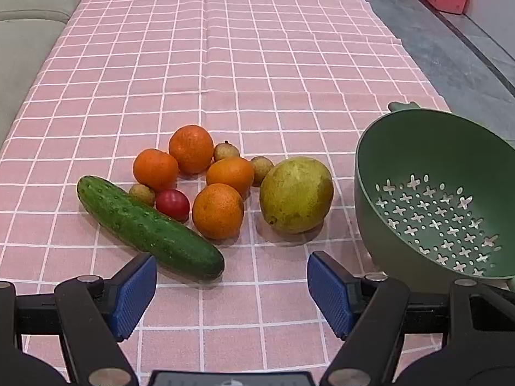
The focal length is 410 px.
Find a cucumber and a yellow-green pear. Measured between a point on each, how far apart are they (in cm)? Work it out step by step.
Cucumber: pixel (150, 228), depth ≈ 31.9 cm
Yellow-green pear: pixel (296, 186), depth ≈ 32.9 cm
Gap across the image ≈ 12.2 cm
Depth gap = 32.9 - 31.9 = 1.0 cm
Distance = √(gap across the image² + depth gap²) = √(12.2² + 1.0²) = 12.2 cm
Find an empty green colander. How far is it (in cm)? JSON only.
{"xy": [453, 203], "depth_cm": 38.6}
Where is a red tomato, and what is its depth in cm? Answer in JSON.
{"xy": [173, 203], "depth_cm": 35.8}
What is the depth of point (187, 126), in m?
0.401
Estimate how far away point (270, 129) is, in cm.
46.7
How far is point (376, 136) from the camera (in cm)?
35.8
